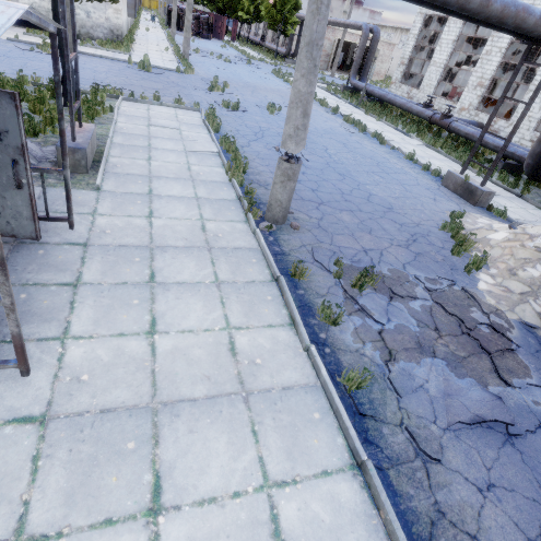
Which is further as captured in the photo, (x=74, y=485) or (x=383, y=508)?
(x=383, y=508)

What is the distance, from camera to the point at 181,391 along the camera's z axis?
4036 millimetres

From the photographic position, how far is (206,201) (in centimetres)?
781

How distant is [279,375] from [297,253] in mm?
2964

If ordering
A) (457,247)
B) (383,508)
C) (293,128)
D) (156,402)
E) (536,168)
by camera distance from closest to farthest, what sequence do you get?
(383,508) → (156,402) → (293,128) → (457,247) → (536,168)

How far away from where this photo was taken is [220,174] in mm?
9243

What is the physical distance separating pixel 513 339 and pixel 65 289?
717 centimetres

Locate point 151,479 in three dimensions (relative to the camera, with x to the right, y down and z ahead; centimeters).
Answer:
(-108, 187, 330)

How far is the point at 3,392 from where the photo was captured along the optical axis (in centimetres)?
359

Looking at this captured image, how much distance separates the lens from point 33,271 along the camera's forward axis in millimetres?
4967

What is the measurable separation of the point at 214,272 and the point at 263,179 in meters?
4.61

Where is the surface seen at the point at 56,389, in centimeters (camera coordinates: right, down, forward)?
(-224, 123, 374)

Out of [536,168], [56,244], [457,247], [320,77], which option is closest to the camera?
[56,244]

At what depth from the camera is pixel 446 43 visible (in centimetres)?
2465

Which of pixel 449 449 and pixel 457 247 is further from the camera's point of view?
pixel 457 247

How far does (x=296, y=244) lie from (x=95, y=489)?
5.14 metres

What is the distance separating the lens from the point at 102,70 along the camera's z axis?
16.4 m

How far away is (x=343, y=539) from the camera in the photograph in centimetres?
328

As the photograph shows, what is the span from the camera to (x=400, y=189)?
11.5m

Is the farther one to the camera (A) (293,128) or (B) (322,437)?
(A) (293,128)

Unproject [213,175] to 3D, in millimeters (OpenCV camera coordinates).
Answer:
(-1508, -2548, 9090)

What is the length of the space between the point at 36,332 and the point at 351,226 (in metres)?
6.58

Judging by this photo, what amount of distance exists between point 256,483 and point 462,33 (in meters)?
31.8
